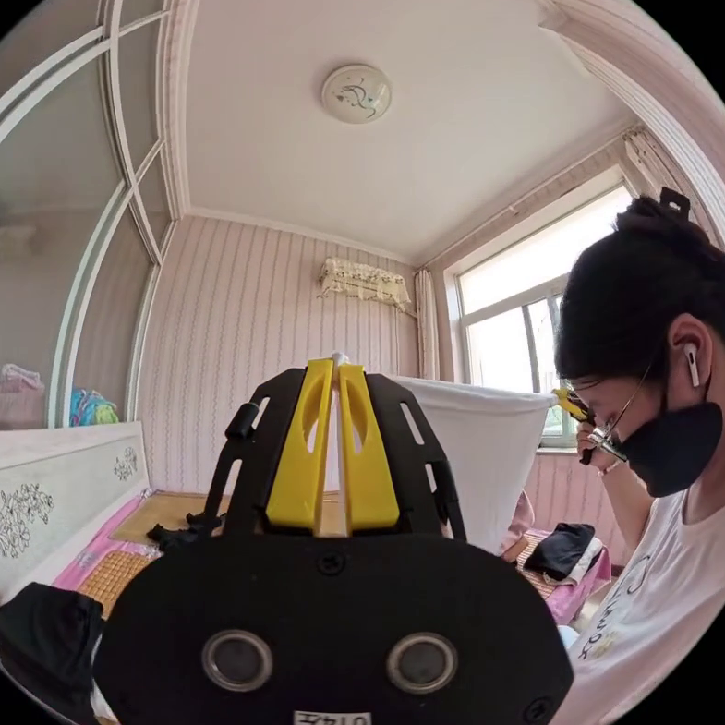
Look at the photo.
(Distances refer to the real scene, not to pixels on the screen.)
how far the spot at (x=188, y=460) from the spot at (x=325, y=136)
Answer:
9.6 ft
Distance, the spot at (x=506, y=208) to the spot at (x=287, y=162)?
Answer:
7.2 ft
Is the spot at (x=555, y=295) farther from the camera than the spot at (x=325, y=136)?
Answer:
yes
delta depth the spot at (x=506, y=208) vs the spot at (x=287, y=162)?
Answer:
1.4 ft
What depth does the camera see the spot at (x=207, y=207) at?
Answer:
7.0 ft
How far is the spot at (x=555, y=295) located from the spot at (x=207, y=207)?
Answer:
11.7 ft
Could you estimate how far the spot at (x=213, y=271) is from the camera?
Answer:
7.1 ft
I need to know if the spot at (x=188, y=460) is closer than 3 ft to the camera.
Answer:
no
